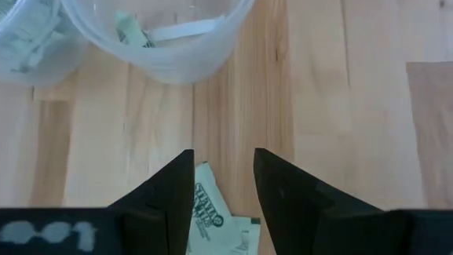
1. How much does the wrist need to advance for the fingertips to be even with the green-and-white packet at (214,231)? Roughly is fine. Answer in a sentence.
In the pointing direction, the distance still to close between the jaws and the green-and-white packet at (214,231) is 0.04 metres.
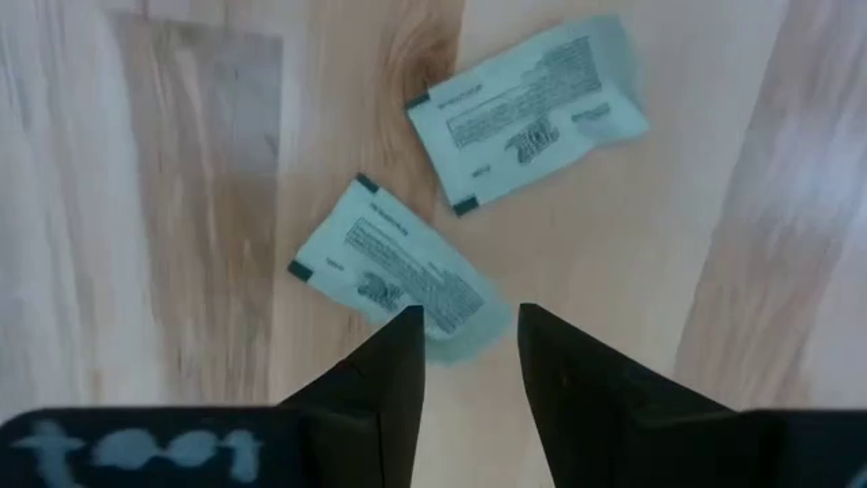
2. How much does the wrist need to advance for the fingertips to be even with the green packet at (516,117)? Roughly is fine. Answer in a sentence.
In the pointing direction, the distance still to close between the jaws and the green packet at (516,117) is 0.02 metres.
